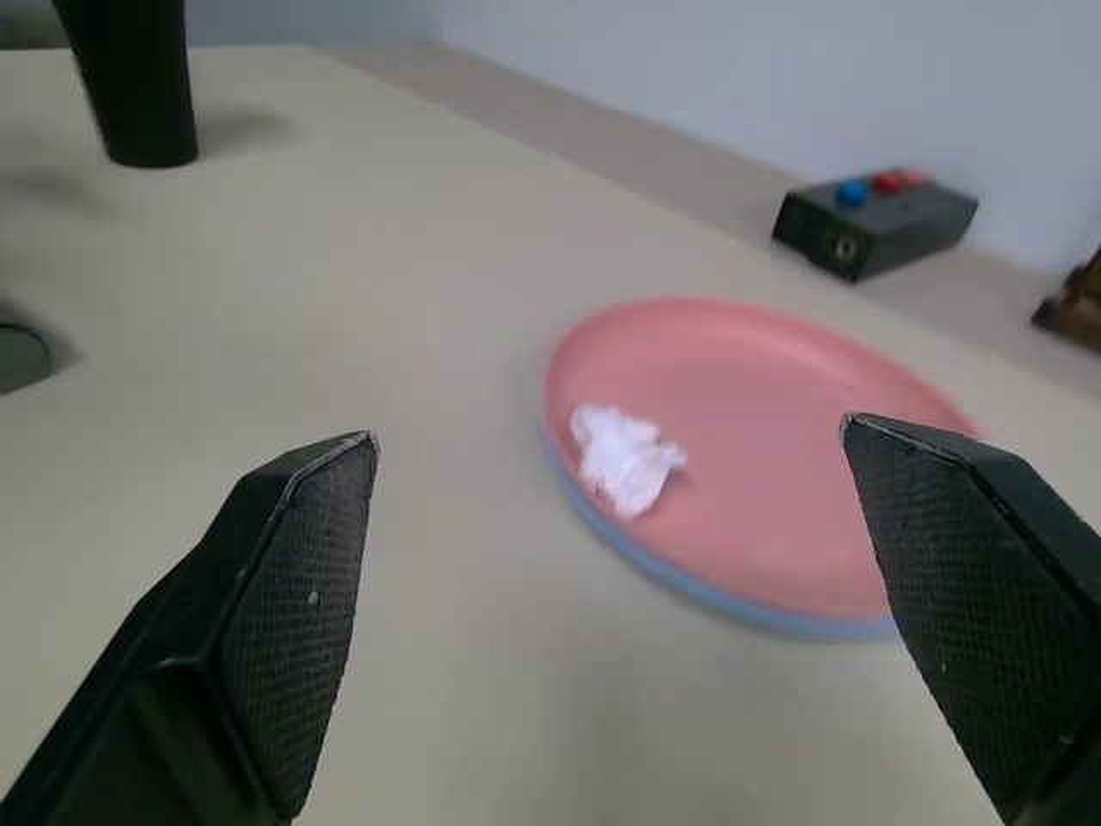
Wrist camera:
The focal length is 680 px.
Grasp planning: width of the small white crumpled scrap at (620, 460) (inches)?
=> Around 2.0 inches.
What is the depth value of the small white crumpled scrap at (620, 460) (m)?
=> Around 0.283 meters.
